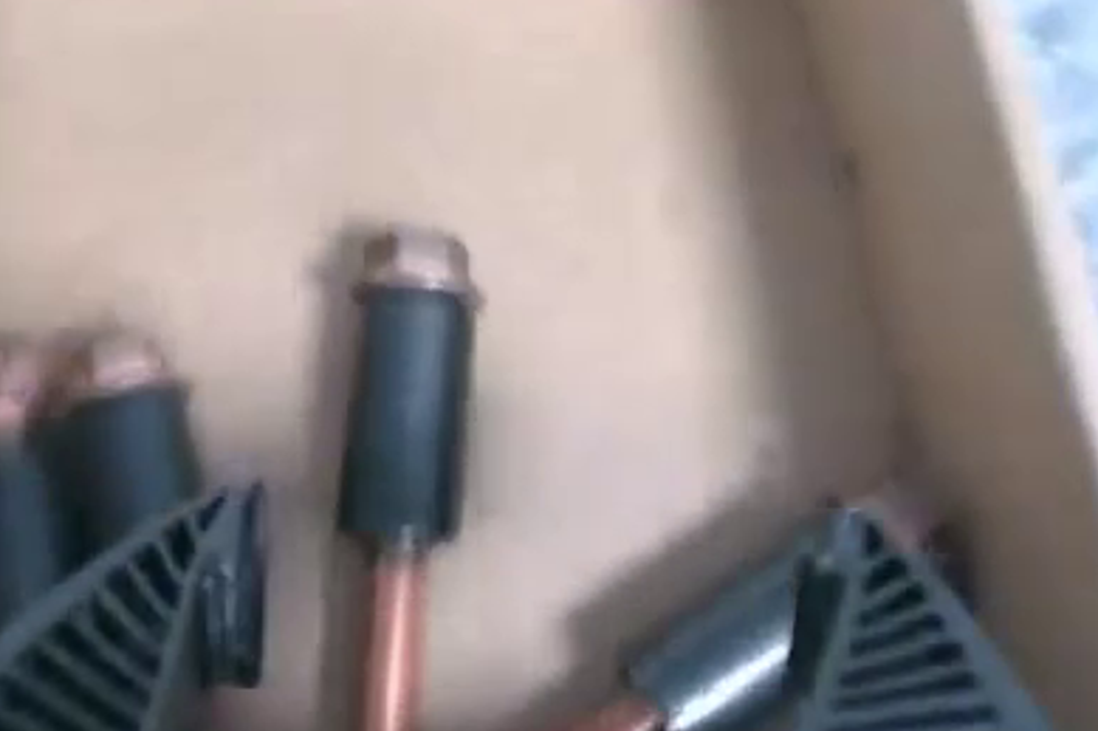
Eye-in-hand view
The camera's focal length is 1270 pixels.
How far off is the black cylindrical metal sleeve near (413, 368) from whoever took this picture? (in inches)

Maybe 7.3 in.

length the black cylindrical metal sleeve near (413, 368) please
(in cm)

It's about 3.8 cm long.

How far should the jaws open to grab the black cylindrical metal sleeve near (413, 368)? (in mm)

Maybe 17 mm.

